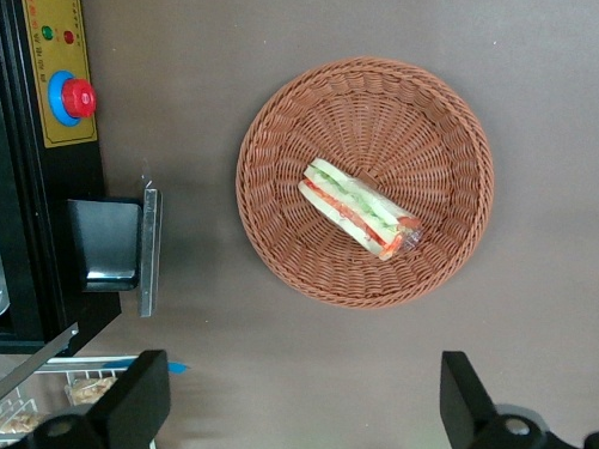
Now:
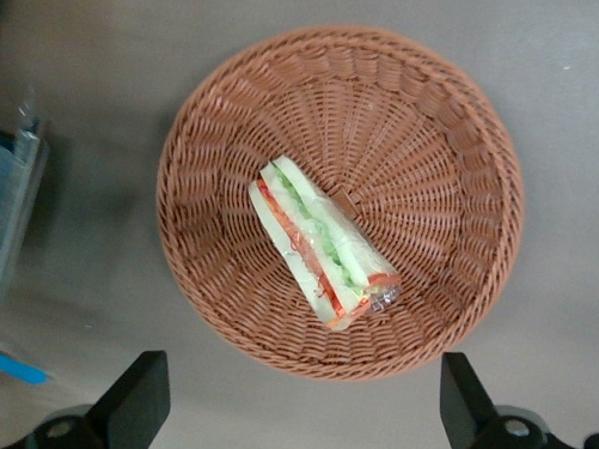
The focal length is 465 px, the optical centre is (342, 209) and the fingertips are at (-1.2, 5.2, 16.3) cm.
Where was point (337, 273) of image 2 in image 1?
[376, 222]
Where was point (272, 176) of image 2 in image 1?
[313, 174]
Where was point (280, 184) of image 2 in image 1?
[320, 178]
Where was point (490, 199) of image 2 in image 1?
[466, 148]
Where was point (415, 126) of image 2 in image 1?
[401, 112]
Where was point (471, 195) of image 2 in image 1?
[453, 149]
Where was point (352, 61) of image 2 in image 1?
[346, 81]
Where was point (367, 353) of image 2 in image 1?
[411, 280]
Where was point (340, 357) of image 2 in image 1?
[393, 288]
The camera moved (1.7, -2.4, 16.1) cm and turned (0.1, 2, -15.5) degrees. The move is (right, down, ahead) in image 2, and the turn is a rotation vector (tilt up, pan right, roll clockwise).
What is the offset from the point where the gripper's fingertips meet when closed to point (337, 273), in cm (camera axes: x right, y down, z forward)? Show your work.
In image 1: (376, 222)
Lens distortion: small
Without the rotation = (376, 222) rotated by (-0.1, -2, 15.5) degrees = (355, 229)
Disparity in y = 229 - 273 = -44 px
Pixels from centre = 229 - 209 = 20 px
Depth = (focal length * move down - pixels from centre * move ahead) / disparity = (465 * (-2.4) - 20 * 16.1) / (-44) = (-1116 - 322) / (-44) = -1438 / (-44) = 32.7 cm
Right of the camera = (x - centre x) * depth / focal length = (337 - 342) * 32.7 / 465 = -0.4 cm
Down from the camera = (y - centre y) * depth / focal length = (273 - 209) * 32.7 / 465 = 4.5 cm
Offset = (right, down, depth) - fingertips = (-0.4, 4.5, 32.7) - (-1.2, 5.2, 16.3) = (0.8, -0.7, 16.4) cm
Between the fingers? no
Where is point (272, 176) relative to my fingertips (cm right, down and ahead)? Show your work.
In image 1: (313, 174)
Lens distortion: small
Without the rotation = (313, 174) rotated by (-0.1, -2, 15.5) degrees = (307, 166)
Disparity in x = 307 - 272 = 35 px
Pixels from centre = 307 - 342 = -35 px
Depth = (focal length * move right - pixels from centre * move ahead) / disparity = (465 * 1.7 - (-35) * 16.1) / 35 = (790.5 - (-563.5)) / 35 = 1354 / 35 = 38.7 cm
Right of the camera = (x - centre x) * depth / focal length = (272 - 342) * 38.7 / 465 = -5.8 cm
Down from the camera = (y - centre y) * depth / focal length = (176 - 209) * 38.7 / 465 = -2.7 cm
Offset = (right, down, depth) - fingertips = (-5.8, -2.7, 38.7) - (-1.2, 5.2, 16.3) = (-4.6, -7.9, 22.4) cm
Between the fingers? no
